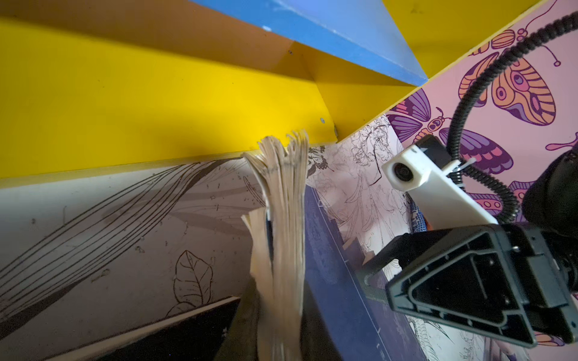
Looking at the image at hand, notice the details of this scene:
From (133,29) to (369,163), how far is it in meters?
0.387

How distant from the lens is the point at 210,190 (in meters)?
0.188

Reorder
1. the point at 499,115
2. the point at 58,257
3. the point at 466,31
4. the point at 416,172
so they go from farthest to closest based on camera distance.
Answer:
the point at 499,115 > the point at 466,31 > the point at 416,172 > the point at 58,257

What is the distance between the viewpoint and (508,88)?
0.421 m

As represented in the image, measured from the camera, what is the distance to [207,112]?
0.673 ft

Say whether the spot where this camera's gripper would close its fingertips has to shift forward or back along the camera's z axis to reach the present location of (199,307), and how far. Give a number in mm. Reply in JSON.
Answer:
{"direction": "forward", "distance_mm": 55}

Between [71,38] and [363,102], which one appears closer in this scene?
[71,38]

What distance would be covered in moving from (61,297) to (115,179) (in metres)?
0.072

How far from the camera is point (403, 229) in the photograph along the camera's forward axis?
1.199 ft

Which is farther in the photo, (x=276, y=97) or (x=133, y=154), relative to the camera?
(x=276, y=97)

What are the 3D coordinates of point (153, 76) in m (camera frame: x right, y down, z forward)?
(-0.114, -0.085, 0.186)

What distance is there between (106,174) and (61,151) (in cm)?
2.6

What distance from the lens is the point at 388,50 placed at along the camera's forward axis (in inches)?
6.80

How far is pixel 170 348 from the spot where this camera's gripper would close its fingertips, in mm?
55

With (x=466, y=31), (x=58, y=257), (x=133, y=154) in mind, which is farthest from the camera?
(x=466, y=31)

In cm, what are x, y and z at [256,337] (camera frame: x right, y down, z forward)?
(-0.8, 5.6, 7.5)

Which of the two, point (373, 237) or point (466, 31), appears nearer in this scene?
point (466, 31)

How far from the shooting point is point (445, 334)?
0.317 meters

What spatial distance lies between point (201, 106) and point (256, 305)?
0.182 meters

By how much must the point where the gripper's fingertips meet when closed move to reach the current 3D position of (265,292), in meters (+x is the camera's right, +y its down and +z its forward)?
(-0.004, -0.006, -0.011)

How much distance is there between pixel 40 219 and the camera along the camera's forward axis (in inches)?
4.77

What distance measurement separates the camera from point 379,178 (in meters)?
0.375

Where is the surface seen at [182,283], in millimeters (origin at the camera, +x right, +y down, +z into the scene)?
(-70, 74, 149)

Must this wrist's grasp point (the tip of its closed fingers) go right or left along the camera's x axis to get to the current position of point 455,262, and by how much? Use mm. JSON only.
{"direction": "right", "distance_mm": 127}

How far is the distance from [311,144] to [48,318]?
0.902 ft

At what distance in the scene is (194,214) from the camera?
0.172 m

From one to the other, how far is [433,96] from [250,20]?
1.989 ft
